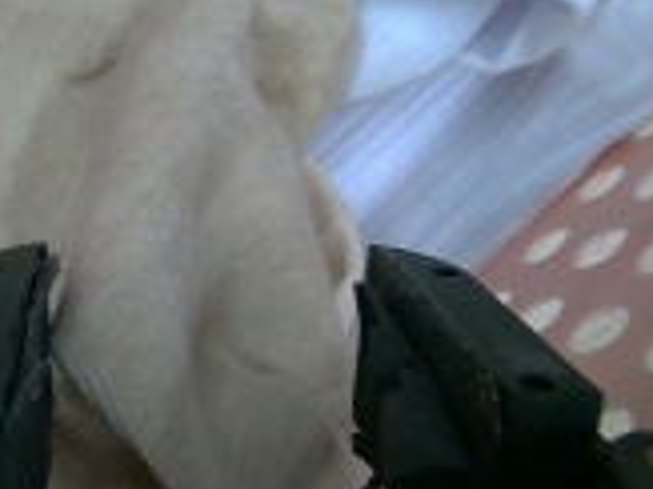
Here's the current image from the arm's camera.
Judge whether the spot at (410, 106) lies more than 300 mm away from the camera.
No
Between the spot at (70, 166) and the spot at (518, 158), which is at greater depth?
The spot at (518, 158)
Who's farther from the camera here, the spot at (458, 234) or the spot at (2, 458)?
The spot at (458, 234)
